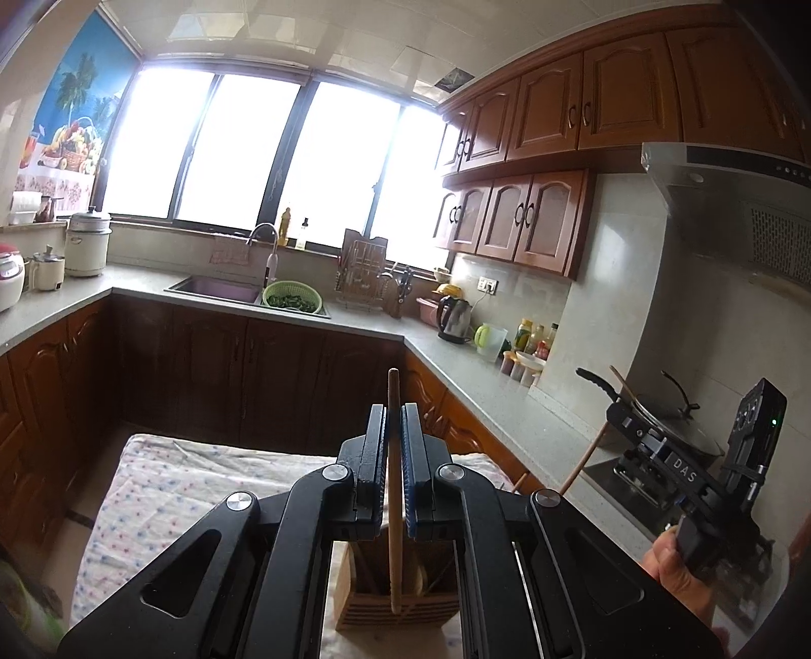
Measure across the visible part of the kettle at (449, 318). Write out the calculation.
True size ~ 18.1 cm
Edge pixels: (436, 318), (470, 320)
Size in the image = sqrt((470 - 436)**2 + (320 - 318)**2) = 34 px
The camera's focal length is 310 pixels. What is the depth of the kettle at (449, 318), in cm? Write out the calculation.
Distance = focal length * true size / size in the image = 310 * 18.1 / 34 = 165.0 cm
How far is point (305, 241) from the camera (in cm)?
179.0
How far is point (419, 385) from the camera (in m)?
1.267
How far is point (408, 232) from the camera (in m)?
2.124
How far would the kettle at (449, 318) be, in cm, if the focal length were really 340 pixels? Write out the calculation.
Distance = focal length * true size / size in the image = 340 * 18.1 / 34 = 181.0 cm
